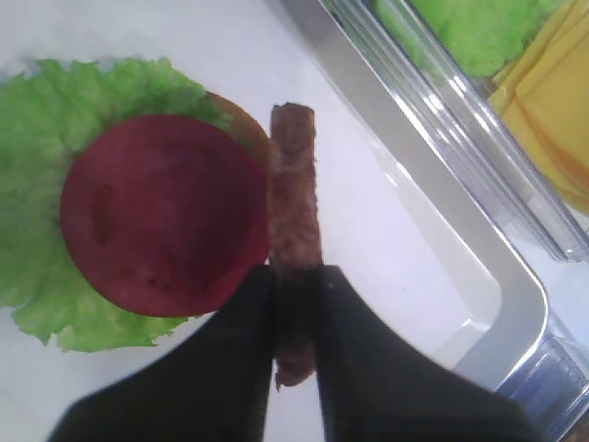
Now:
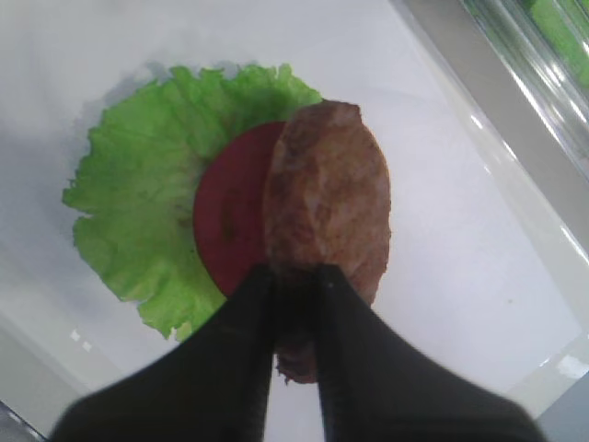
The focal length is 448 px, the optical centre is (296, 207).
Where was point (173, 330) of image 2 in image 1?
[53, 335]
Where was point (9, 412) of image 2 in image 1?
out of view
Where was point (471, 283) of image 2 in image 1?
[372, 273]
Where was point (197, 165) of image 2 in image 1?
[70, 160]
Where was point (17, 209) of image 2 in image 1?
out of view
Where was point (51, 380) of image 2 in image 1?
out of view
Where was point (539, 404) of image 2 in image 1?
hidden
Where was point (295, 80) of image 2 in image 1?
[176, 73]
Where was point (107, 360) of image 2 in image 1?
out of view
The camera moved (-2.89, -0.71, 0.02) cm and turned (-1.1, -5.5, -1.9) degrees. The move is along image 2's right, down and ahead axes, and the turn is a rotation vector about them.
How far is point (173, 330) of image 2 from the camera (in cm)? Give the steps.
In image 1: (53, 335)
Lens distortion: small
With the camera's turn undone = (53, 335) rotated by (1.1, 5.5, 1.9) degrees = (103, 313)
Parallax in x = 103 − 173 = -70 px
Pixels from centre = 103 − 296 = -193 px
Depth = (focal length × move right − pixels from centre × move ahead) / parallax = (448 × (-2.89) − (-193) × 0.02) / (-70) = (-1294.72 − (-3.86)) / (-70) = -1290.86 / (-70) = 18.4 cm
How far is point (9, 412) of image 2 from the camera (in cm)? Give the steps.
In image 1: out of view, so can't triangulate
Depth by eye ≈ 19.5 cm
